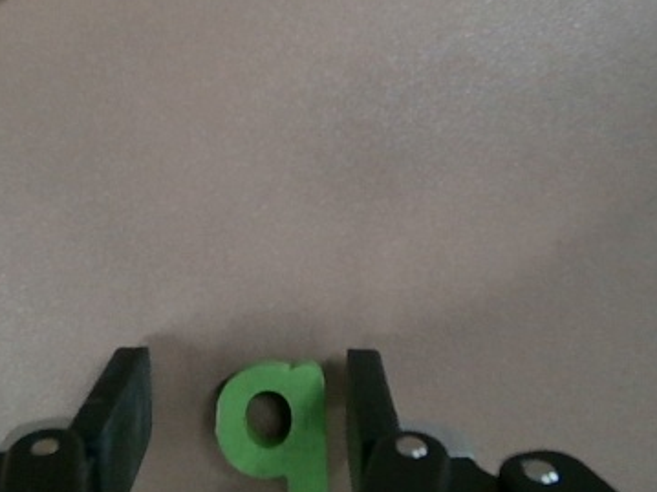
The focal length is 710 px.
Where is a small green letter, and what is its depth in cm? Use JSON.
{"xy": [297, 458], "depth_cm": 15.3}
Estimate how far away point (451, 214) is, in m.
0.167
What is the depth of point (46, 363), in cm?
16.0
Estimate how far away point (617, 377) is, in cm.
16.4
